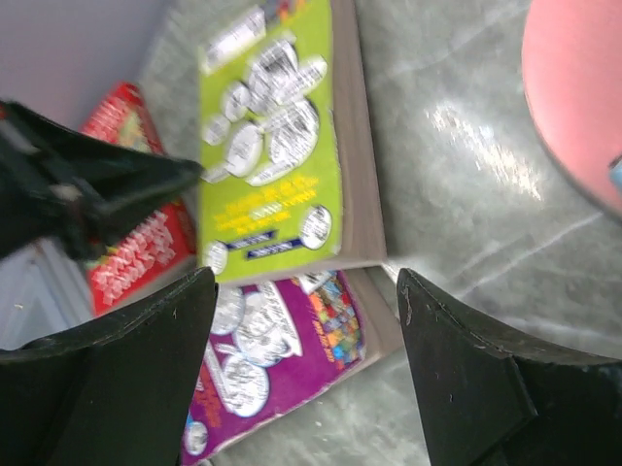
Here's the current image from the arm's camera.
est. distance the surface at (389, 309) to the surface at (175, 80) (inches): 11.3
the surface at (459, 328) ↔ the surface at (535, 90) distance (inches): 5.8
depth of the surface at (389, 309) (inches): 9.7
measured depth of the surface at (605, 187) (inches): 6.5
